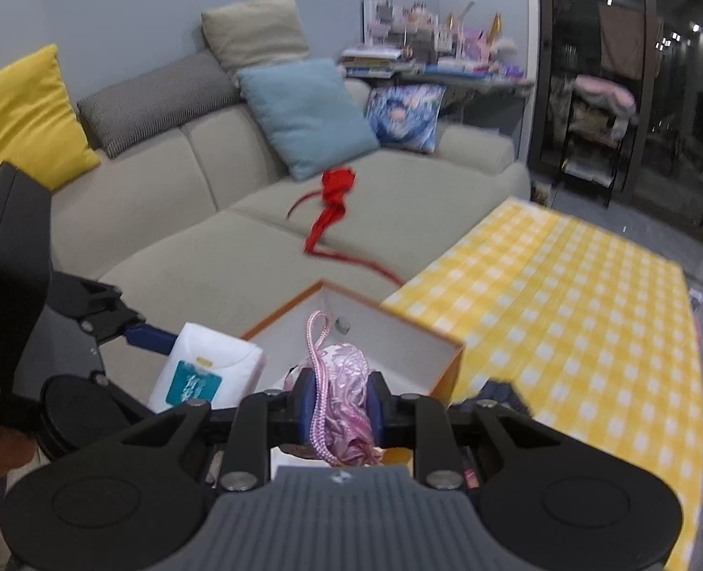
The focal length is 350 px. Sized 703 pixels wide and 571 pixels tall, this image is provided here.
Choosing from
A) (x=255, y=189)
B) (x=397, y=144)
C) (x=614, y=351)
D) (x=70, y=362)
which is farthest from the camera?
(x=397, y=144)

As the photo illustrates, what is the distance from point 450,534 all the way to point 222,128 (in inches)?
45.00

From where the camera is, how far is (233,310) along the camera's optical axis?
59.4 cm

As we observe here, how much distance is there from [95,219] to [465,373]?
0.900 meters

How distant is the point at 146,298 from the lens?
635mm

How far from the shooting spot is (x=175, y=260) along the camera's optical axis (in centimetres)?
74.0

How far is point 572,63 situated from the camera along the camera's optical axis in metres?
1.748

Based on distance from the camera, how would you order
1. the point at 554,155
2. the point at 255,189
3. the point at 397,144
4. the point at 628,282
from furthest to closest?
1. the point at 554,155
2. the point at 397,144
3. the point at 255,189
4. the point at 628,282

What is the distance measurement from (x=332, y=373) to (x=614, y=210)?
102.32 inches

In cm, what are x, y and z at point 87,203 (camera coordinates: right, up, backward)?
(-66.7, 21.6, -69.1)

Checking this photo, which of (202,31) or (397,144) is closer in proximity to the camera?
(202,31)

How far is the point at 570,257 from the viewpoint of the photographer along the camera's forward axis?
2.336ft

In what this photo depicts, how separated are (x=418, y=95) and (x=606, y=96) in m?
1.399

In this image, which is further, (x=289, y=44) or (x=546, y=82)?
(x=546, y=82)

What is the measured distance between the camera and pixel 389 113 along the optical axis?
1287mm

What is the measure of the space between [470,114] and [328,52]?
1.347 metres

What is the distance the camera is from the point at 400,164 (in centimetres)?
115.8

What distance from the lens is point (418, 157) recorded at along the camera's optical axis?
1248mm

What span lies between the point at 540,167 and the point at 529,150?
15.8 centimetres

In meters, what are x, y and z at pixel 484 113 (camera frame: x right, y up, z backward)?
(0.988, 1.276, -2.253)

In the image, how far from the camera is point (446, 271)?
0.675m

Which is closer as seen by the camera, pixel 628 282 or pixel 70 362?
pixel 70 362

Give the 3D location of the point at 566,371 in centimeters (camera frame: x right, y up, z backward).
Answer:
(33.8, -13.1, -46.6)
